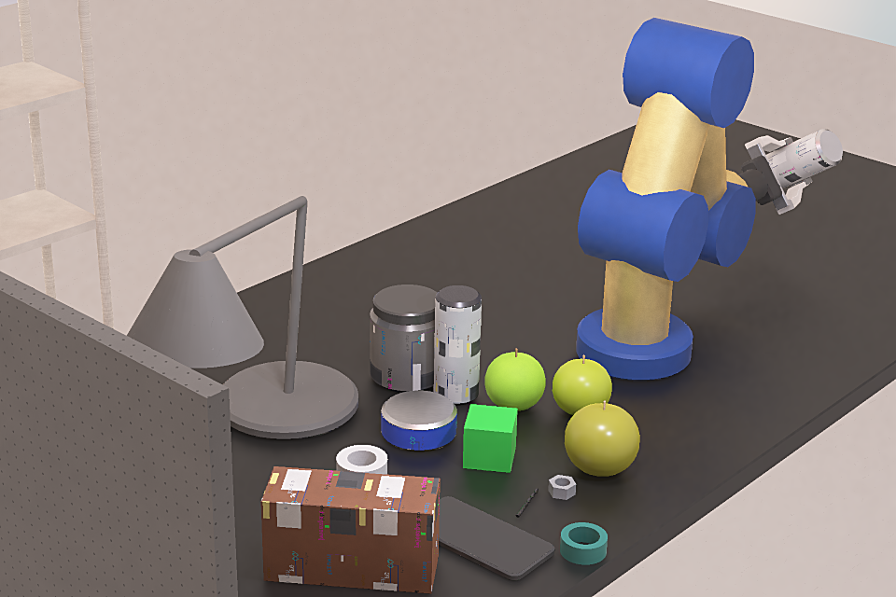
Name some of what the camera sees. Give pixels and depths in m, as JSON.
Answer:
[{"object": "jar", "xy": [402, 338], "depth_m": 1.952}, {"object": "cube", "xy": [490, 438], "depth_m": 1.821}]

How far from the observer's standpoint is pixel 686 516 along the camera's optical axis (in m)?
1.79

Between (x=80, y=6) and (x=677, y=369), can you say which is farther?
(x=80, y=6)

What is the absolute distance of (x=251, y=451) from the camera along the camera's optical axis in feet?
6.12

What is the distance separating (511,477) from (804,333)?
1.713ft

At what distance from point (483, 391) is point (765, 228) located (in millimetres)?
648

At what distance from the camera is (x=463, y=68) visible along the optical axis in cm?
599.2

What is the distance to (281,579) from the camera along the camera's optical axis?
1648 millimetres

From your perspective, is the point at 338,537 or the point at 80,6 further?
the point at 80,6

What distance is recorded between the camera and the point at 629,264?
1.99 m

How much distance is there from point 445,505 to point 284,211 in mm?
366

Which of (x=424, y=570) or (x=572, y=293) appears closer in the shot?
(x=424, y=570)

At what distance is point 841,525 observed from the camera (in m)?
3.44

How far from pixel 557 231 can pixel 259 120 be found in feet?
10.47

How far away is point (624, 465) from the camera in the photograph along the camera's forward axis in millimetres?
1809

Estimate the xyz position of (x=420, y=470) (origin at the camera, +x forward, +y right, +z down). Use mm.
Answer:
(1838, -30, 188)

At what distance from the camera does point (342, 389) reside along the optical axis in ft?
6.43

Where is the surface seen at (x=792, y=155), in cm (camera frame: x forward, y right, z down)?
(230.6, 47.2, -19.6)
